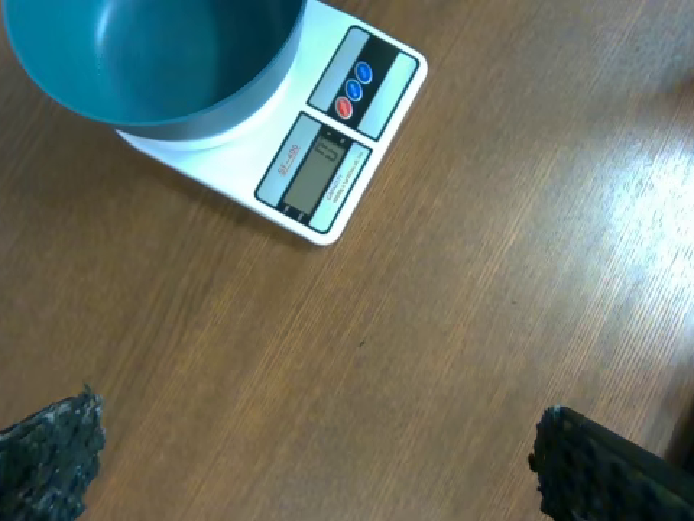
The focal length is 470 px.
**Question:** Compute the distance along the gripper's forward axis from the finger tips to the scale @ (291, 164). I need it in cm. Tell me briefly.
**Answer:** Along the tool axis, the scale @ (291, 164) sits beyond the tool tip by 24.1 cm.

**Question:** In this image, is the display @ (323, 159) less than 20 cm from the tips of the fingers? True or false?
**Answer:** false

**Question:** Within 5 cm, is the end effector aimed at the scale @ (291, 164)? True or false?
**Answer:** true

